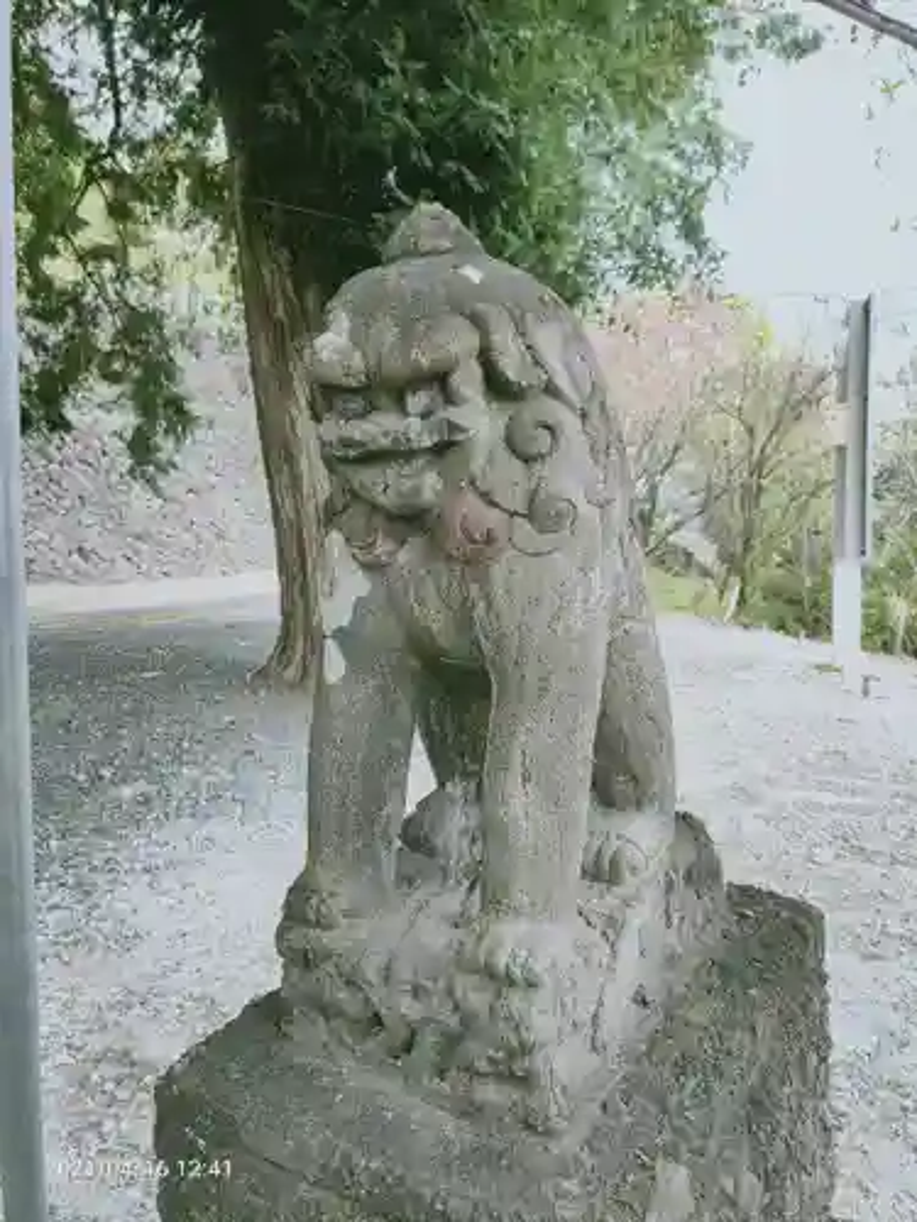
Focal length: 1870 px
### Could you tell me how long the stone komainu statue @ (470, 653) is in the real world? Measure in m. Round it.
Approx. 0.8 m

